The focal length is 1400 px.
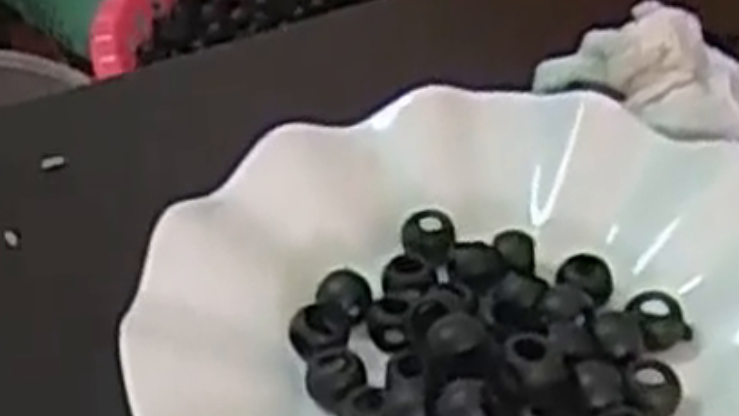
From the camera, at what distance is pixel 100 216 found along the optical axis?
1.457 ft

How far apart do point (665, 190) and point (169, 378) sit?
15.2cm

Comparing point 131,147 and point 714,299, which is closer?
point 714,299

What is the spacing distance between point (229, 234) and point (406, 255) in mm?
50

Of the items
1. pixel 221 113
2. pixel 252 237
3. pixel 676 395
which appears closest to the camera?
pixel 676 395

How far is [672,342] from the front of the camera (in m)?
0.361

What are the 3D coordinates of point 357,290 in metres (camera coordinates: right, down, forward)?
(-0.003, 0.022, 0.371)

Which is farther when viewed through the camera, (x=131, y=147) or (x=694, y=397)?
(x=131, y=147)

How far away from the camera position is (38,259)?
0.450 m

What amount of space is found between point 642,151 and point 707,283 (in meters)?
0.053

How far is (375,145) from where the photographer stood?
1.357 feet

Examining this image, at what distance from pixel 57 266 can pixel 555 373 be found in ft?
0.619

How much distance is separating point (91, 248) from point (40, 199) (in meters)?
0.023

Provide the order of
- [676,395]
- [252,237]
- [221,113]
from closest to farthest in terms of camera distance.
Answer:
[676,395]
[252,237]
[221,113]

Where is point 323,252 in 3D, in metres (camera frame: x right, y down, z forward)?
(-0.013, 0.012, 0.382)

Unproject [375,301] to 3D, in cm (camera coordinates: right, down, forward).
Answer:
(0.2, 2.4, 36.8)

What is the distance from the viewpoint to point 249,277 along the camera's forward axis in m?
0.373

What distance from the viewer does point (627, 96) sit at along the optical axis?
0.428 meters

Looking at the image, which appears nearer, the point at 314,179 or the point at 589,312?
the point at 589,312

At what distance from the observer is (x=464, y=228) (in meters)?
0.383

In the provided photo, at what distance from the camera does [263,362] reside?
1.161 feet

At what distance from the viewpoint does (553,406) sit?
0.331 metres
